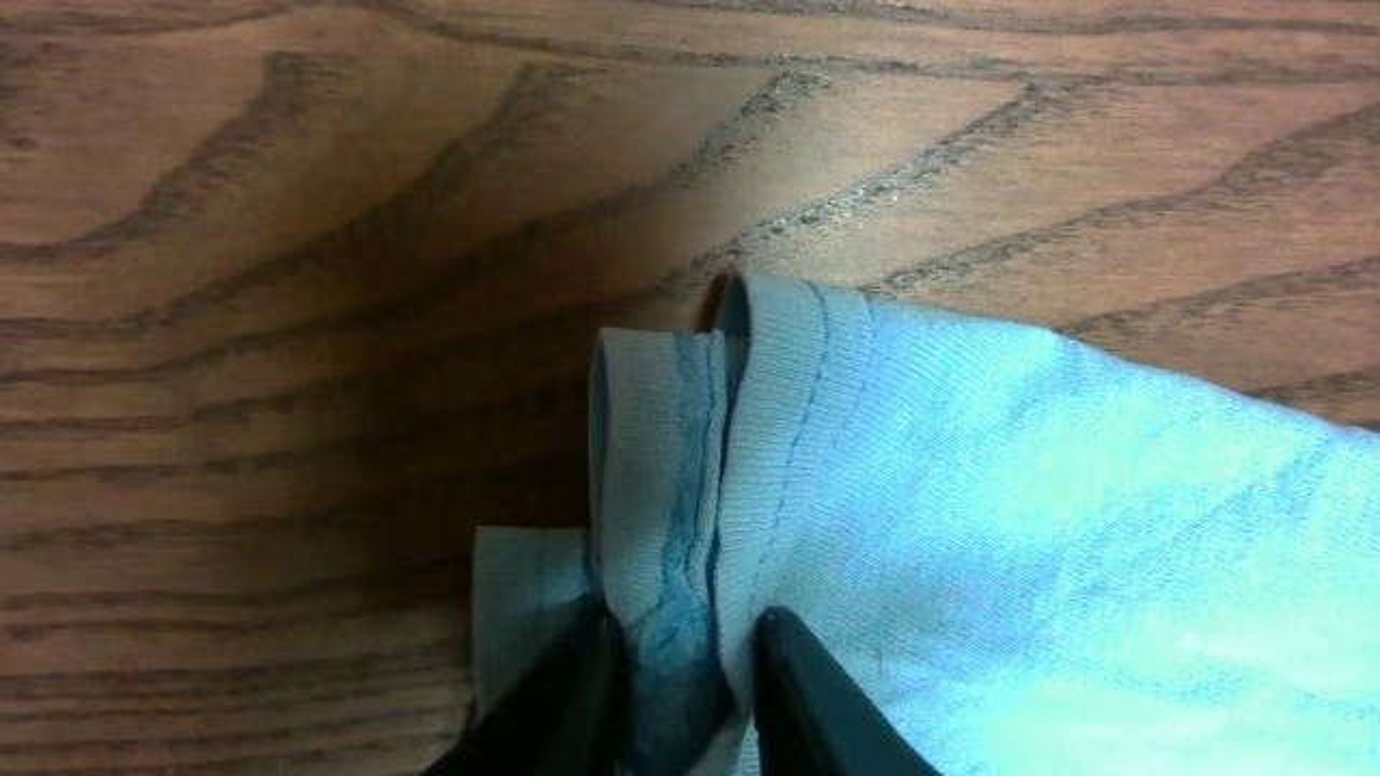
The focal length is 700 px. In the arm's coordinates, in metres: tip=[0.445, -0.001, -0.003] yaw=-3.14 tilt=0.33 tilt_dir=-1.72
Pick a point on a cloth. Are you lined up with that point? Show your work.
Cloth: pixel (1061, 535)
Going straight down, the gripper lands at: (684, 637)
Gap right in the image ~ 0.052 m
Gap up in the image ~ 0.014 m
Image right, in the arm's axes = (cos(yaw), sin(yaw)) = (cos(-3.14), sin(-3.14)) = (-1.000, -0.002)
Image up, in the arm's axes = (-sin(yaw), cos(yaw)) = (0.002, -1.000)
Move = gap right * image right + gap up * image up = 0.052 * (-1.000, -0.002) + 0.014 * (0.002, -1.000) = (-0.052, -0.014) m
Target = tip + move = (0.445, -0.001) + (-0.052, -0.014) = (0.393, -0.015) m
Distance to move = sqrt((-0.052)**2 + (-0.014)**2) = 0.054 m
Lined up (within 0.02 m)? 0.054 >= 0.02, so no
